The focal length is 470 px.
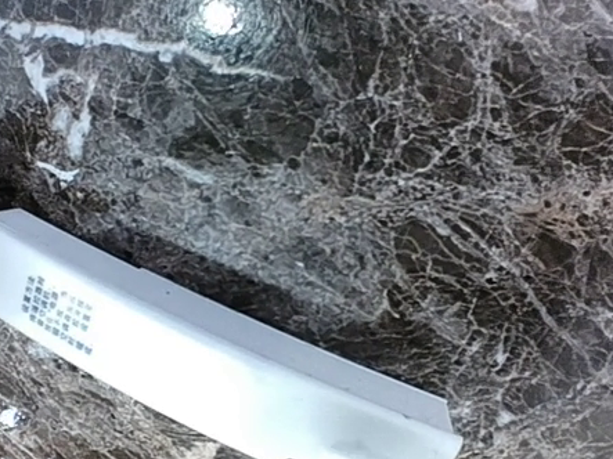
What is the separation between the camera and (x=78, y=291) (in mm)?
117

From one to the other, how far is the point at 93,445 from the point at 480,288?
149mm

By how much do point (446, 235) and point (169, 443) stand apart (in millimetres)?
115

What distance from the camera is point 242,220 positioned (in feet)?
0.439

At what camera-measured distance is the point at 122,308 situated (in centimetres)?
11.5

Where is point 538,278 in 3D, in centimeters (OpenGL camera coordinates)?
(6.6, -1.3, -12.3)

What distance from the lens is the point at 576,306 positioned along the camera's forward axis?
12.2 centimetres

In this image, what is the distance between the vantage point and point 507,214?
0.122 metres

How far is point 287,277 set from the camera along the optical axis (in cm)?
13.4

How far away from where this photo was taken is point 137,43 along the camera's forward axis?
13.1 centimetres

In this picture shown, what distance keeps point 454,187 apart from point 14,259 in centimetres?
12.6

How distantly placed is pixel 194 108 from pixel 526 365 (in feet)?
0.404

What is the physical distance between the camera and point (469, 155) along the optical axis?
121 mm

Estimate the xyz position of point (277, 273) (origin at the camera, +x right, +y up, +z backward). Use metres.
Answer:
(-0.008, -0.012, -0.134)

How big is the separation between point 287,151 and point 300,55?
0.088 feet

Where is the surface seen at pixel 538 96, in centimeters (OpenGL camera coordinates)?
(6.4, 3.6, -11.6)

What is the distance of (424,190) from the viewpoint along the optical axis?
125mm

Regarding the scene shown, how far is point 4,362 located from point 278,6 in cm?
16.6
